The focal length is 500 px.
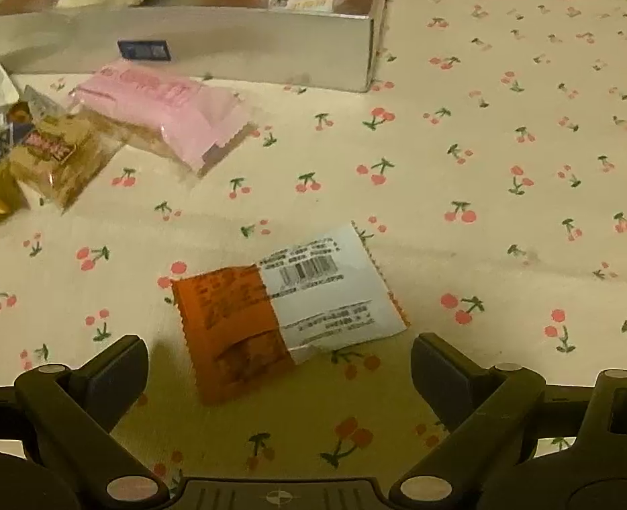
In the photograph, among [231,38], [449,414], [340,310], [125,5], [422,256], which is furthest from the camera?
[125,5]

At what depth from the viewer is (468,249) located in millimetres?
197

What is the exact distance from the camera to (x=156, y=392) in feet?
0.536

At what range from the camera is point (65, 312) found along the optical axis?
18.1cm

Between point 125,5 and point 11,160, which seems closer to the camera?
point 11,160

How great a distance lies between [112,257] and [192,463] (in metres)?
0.092

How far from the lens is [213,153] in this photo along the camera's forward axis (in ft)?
0.741

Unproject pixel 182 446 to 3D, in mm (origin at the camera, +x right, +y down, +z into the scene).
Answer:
(-42, 64, 153)

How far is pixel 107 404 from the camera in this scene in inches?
3.97

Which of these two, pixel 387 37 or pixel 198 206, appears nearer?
pixel 198 206

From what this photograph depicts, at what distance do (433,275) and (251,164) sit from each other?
9.4cm

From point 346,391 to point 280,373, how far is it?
2.3 centimetres

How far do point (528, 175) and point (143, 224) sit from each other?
17.6 cm

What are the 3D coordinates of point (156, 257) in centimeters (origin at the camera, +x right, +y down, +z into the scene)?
(-6.3, 0.1, 19.5)

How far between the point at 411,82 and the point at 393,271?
120 millimetres

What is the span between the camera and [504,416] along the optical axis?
0.246ft

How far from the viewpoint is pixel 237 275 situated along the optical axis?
0.596 ft

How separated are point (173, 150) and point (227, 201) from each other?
38mm

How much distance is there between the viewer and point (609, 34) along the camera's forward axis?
0.970 ft

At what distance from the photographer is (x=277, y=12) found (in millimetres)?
216

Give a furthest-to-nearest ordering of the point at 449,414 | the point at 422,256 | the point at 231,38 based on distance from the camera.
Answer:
1. the point at 231,38
2. the point at 422,256
3. the point at 449,414

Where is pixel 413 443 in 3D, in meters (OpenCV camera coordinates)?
(0.033, 0.062, 0.155)

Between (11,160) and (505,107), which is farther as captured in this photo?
(505,107)
